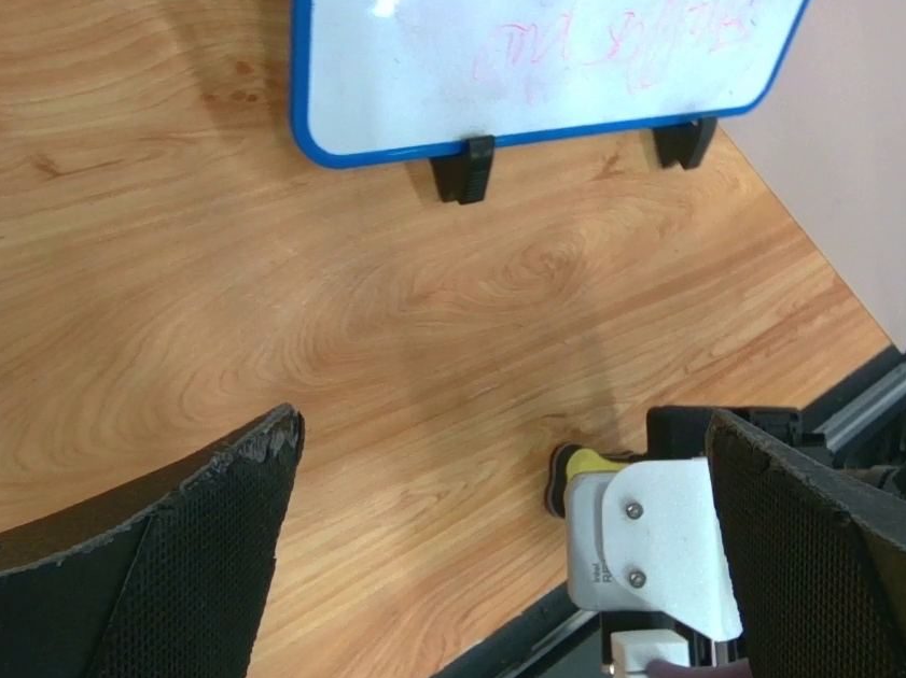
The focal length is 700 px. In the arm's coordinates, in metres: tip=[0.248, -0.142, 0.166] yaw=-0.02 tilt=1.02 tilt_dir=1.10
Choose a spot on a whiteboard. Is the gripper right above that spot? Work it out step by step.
Whiteboard: at (517, 40)
Where the gripper would land: (273, 379)
Error right in the picture ~ 0.077 m
Error up in the picture ~ 0.136 m
Picture right, in the arm's axes = (cos(yaw), sin(yaw)) = (cos(-0.02), sin(-0.02)) = (1.000, -0.020)
Picture up, in the arm's axes = (-sin(yaw), cos(yaw)) = (0.020, 1.000)
Move = error right * picture right + error up * picture up = 0.077 * (1.000, -0.020) + 0.136 * (0.020, 1.000) = (0.080, 0.134) m
Goal = tip + move = (0.248, -0.142) + (0.080, 0.134) = (0.328, -0.008) m
Length of the move = sqrt(0.080**2 + 0.134**2) = 0.156 m
Lined up (within 0.02 m)? 0.156 >= 0.02, so no
